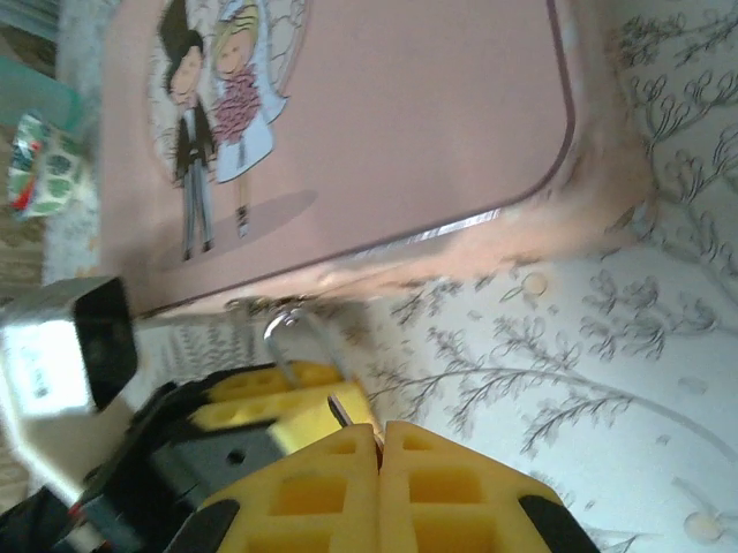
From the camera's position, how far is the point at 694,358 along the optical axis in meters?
0.137

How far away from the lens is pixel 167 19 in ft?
0.654

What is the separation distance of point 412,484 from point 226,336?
256 mm

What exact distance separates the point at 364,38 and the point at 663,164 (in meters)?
0.105

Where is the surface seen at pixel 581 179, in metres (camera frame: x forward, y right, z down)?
(0.085, 0.040, -0.018)

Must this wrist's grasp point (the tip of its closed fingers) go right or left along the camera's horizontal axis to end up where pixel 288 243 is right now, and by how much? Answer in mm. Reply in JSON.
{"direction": "left", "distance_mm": 26}

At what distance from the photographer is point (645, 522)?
0.143 m

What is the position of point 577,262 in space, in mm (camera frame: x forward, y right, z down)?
(162, 74, -5)

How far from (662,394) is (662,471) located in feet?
0.079

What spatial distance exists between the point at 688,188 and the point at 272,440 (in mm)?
160

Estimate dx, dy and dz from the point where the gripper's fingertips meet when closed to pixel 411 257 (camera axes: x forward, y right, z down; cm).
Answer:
(2.3, 0.9, -4.0)

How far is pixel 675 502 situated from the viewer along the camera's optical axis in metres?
0.138

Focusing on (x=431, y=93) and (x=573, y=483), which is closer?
(x=431, y=93)

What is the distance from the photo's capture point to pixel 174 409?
185mm

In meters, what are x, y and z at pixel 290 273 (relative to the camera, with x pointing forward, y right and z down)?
(0.133, -0.024, -0.001)

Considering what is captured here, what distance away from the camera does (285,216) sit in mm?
136

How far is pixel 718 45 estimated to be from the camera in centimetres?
13.9

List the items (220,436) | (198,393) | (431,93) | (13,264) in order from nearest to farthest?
(431,93), (220,436), (198,393), (13,264)

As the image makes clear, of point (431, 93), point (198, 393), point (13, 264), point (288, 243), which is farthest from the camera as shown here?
point (13, 264)

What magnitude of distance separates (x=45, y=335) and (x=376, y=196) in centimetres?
11.9

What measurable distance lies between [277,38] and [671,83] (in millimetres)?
130

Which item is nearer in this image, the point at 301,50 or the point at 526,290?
the point at 301,50

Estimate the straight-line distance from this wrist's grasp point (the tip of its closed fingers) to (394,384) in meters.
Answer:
0.119

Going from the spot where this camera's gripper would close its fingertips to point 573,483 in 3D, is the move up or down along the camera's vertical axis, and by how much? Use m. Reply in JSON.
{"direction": "down", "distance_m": 0.037}

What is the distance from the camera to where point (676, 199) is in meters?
0.143

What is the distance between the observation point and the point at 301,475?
0.072m

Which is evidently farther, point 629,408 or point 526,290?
point 526,290
